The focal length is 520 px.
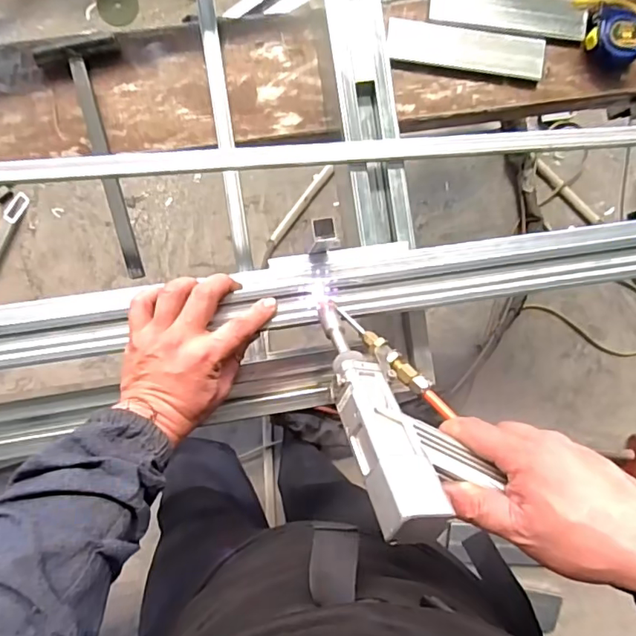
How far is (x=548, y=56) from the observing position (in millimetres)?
673

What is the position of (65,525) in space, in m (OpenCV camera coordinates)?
(-0.167, 0.138, 0.342)

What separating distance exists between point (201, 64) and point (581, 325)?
1.157 meters

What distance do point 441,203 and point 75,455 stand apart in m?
1.132

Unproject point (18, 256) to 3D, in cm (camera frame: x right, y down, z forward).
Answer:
(-71.5, -14.5, 125.3)

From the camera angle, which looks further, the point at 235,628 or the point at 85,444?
the point at 85,444

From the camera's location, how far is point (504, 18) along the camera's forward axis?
2.185ft

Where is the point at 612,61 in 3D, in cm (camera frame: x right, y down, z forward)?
(37.1, -32.2, 67.1)

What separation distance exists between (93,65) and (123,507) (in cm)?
50.5

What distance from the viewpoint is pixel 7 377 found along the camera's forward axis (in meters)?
1.242

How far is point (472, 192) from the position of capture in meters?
1.361

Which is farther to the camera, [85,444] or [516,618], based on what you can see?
[516,618]

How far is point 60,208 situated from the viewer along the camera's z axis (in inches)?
49.43

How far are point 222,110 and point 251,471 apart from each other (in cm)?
91.3

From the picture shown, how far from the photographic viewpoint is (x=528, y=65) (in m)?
0.662

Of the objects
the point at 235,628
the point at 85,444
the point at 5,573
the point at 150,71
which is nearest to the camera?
the point at 5,573

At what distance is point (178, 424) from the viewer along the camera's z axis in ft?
1.489

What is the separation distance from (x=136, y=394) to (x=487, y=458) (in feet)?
0.980

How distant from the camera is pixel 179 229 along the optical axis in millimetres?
1289

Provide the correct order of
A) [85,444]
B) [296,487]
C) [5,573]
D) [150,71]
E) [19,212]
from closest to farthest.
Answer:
[5,573] < [85,444] < [150,71] < [296,487] < [19,212]

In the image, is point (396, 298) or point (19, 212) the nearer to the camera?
point (396, 298)

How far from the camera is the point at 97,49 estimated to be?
61.2cm

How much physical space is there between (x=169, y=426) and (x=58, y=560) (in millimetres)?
145
